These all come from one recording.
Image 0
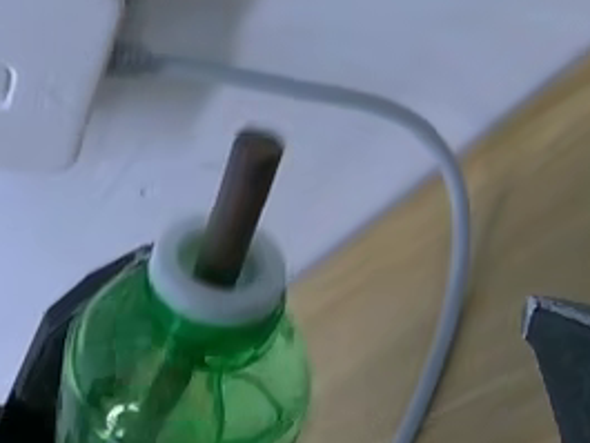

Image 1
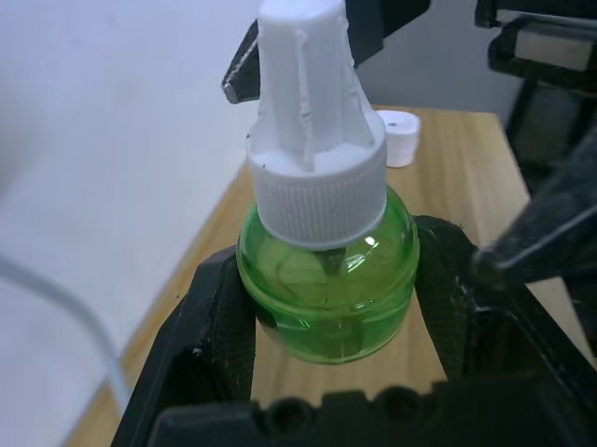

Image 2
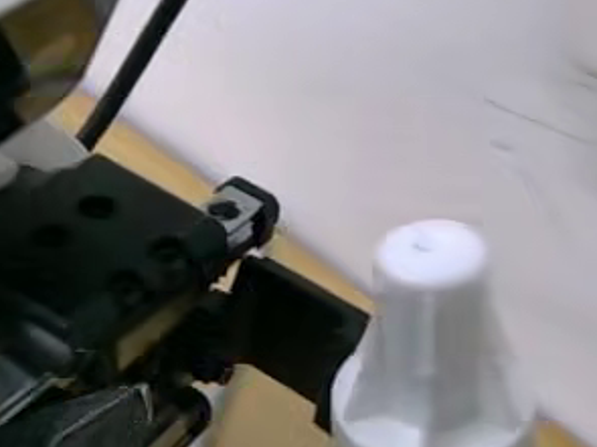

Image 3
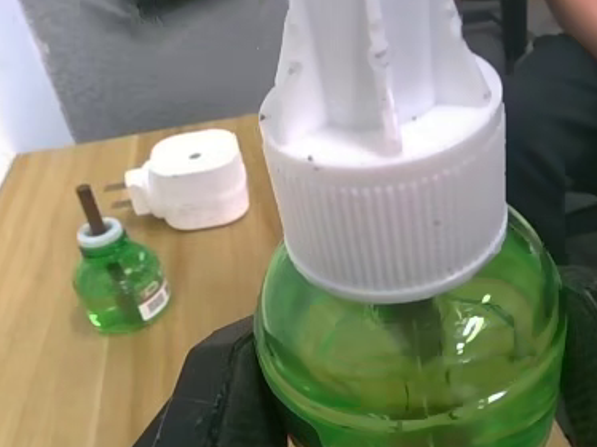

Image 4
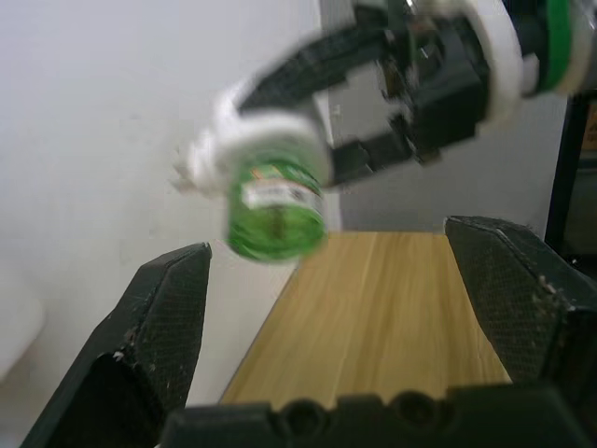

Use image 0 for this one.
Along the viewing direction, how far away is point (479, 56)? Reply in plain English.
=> 14.4 in, roughly.
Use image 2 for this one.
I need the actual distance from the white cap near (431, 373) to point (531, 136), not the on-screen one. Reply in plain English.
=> Approximately 7.7 in.
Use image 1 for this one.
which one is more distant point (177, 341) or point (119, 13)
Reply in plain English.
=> Probably point (119, 13).
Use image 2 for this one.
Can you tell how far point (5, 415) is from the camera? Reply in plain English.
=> The depth is 4.4 in.
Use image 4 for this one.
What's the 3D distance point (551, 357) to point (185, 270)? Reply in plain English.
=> roughly 3.0 in
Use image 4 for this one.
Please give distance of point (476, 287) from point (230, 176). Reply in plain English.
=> About 4.0 in.
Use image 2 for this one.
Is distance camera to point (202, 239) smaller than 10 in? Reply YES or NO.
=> YES
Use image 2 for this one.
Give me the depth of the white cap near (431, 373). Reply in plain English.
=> Depth: 3.4 in.
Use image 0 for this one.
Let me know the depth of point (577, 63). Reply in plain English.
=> I'd estimate 14.7 in.
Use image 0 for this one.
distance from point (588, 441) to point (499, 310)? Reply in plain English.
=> Best guess: 10.9 in.
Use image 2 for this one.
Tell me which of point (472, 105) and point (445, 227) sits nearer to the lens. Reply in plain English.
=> Point (445, 227) sits closer.
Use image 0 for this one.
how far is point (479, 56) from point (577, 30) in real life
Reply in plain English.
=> It's about 1.5 in.
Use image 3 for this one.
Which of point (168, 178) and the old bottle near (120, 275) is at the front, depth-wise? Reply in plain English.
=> That's the old bottle near (120, 275).
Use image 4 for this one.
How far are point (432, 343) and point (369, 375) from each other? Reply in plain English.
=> Around 3.2 in.
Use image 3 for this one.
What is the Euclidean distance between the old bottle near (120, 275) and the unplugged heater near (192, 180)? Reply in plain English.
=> About 3.4 in, straight-line.
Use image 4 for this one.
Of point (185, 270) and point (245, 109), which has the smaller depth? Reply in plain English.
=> It's point (185, 270).
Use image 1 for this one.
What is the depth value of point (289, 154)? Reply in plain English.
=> Its depth is about 2.5 in.
